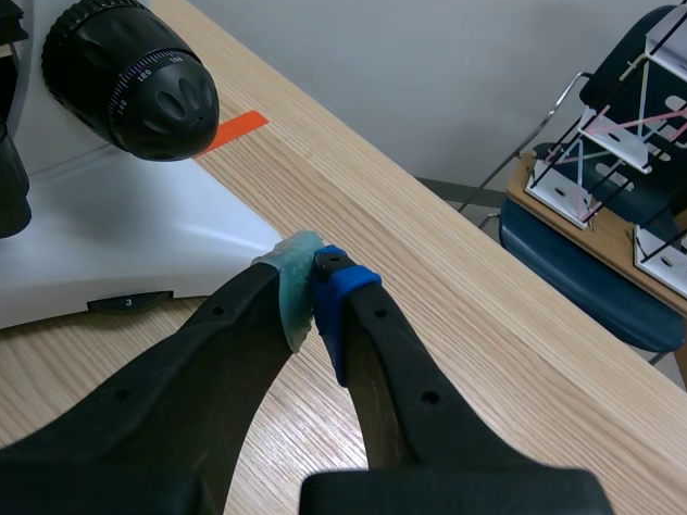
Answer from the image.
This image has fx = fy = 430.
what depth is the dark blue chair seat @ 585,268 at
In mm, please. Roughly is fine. about 881 mm
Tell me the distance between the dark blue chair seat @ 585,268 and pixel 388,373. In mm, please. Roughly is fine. about 951 mm
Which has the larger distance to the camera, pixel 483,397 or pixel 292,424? pixel 483,397
